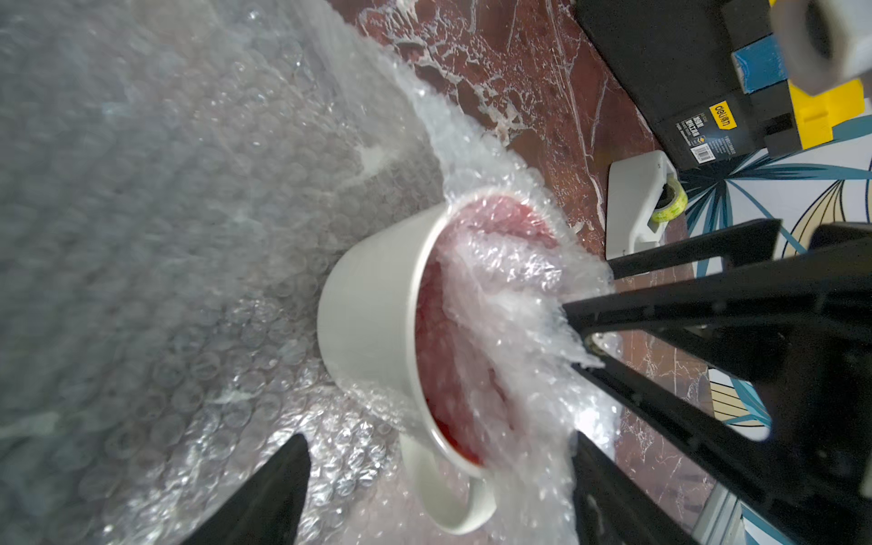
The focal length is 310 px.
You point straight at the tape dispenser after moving 20.5 cm right and 0.6 cm up.
